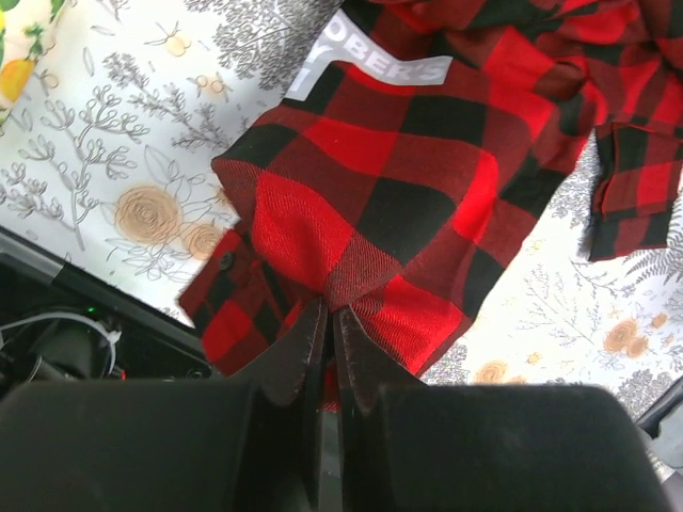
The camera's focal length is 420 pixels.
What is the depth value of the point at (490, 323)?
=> Approximately 40.0 cm.
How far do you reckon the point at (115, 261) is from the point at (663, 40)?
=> Around 40.9 cm, point to point.
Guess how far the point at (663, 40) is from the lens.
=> I'd say 29.3 cm.
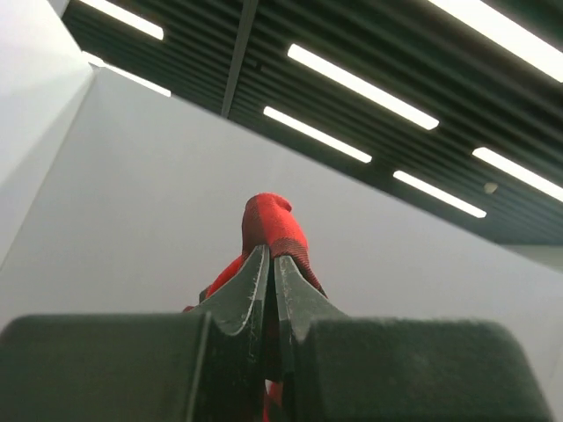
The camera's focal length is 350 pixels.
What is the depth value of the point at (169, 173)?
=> Approximately 70.2 cm.
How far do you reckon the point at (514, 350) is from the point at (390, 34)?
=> Around 240.4 cm, point to point.
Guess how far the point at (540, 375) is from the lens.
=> I'd say 81.5 cm.
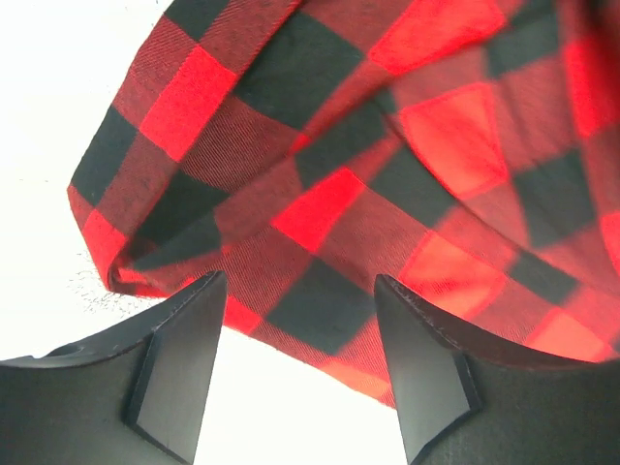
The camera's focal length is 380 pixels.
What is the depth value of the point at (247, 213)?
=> Approximately 15.9 cm.
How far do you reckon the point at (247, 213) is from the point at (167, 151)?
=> Around 4.0 cm, point to point.
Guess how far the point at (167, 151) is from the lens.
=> I'd say 14.2 cm.
